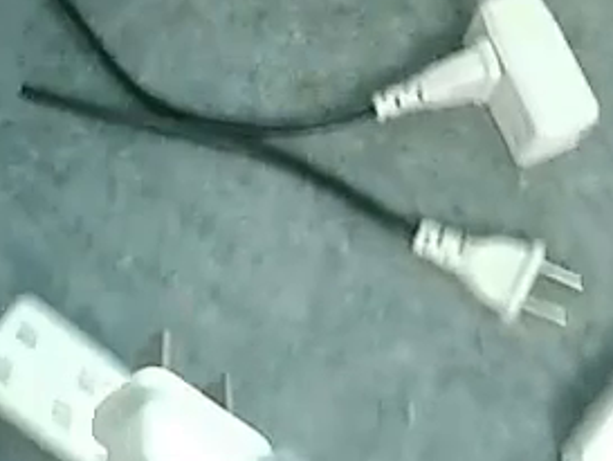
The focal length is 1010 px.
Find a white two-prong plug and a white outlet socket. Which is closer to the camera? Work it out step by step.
White two-prong plug: at (178, 448), depth ≈ 14.1 cm
White outlet socket: at (23, 376), depth ≈ 28.2 cm
Compare the depths: 14.1 < 28.2
Closer to the camera: white two-prong plug
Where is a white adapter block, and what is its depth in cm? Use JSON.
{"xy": [528, 77], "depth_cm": 30.3}
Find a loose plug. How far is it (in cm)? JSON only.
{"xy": [490, 268], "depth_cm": 31.0}
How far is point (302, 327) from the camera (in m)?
0.312
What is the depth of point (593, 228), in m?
0.325
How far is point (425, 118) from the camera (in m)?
0.327
